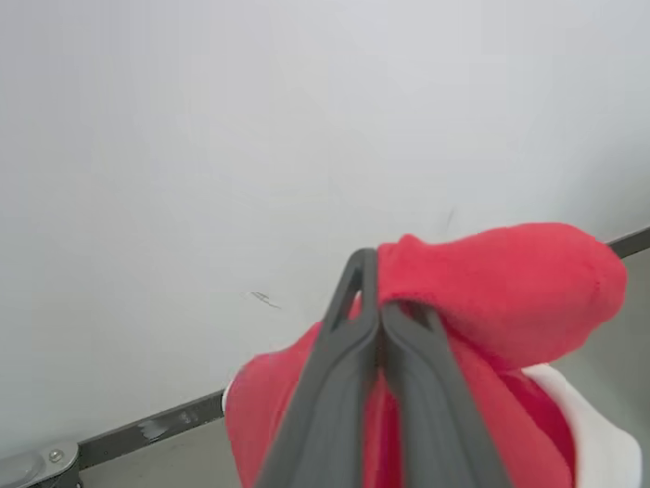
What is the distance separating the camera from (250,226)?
591 millimetres

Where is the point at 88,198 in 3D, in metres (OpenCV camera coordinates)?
(-0.259, -0.051, 0.530)

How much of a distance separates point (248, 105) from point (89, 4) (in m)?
0.170

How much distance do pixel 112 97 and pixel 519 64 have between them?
0.482 m

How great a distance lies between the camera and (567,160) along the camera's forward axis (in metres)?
0.652

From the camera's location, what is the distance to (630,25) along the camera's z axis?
1.818 feet

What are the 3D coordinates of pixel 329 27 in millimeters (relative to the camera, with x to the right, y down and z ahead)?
(5, -238, 489)

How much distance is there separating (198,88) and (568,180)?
55.6cm

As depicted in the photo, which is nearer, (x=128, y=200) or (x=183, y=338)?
(x=128, y=200)

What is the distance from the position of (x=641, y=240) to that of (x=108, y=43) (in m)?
0.903

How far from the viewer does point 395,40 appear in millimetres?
508

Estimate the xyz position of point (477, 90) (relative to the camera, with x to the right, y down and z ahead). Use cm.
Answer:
(19.8, -20.1, 56.1)

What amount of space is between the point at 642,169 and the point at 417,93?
45.4cm

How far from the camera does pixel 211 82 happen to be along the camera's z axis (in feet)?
1.622

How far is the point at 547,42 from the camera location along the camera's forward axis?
1.789ft

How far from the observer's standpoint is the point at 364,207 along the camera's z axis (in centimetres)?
61.4

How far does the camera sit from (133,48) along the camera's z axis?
46.5 cm

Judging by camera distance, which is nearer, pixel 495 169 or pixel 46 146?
pixel 46 146

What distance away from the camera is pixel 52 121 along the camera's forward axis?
48.3cm

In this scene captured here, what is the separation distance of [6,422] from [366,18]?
0.700 metres
